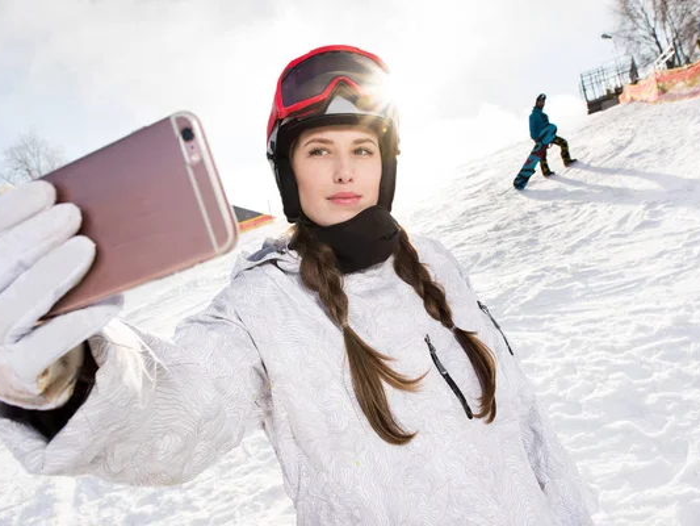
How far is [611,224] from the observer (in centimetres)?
683

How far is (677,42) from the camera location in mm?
29689

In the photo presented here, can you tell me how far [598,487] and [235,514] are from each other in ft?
7.99

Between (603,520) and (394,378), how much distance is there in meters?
2.04

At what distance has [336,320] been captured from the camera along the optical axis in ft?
4.30

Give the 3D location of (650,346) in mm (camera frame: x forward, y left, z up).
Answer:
(3686, -2695, -748)

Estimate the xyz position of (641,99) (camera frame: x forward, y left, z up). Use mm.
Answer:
(16950, -12027, 6765)

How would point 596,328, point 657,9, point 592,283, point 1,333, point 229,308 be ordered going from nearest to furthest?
point 1,333, point 229,308, point 596,328, point 592,283, point 657,9

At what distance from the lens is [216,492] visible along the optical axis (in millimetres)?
3096

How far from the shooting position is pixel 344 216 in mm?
1602

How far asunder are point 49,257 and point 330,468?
91cm

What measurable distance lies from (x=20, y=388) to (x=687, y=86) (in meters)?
18.3

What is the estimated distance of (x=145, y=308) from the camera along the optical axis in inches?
339

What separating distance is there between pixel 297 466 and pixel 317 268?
2.05 ft

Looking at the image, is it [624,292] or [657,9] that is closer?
[624,292]

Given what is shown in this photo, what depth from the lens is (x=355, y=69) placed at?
6.58ft

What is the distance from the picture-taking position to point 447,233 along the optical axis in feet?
30.7

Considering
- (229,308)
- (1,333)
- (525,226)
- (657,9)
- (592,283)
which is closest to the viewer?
(1,333)

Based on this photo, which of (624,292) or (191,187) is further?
(624,292)

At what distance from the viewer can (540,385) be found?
358 centimetres

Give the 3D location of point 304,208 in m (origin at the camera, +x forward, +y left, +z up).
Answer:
(1.66, 0.19, 0.23)

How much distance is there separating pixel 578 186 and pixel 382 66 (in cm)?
865

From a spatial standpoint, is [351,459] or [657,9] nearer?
[351,459]
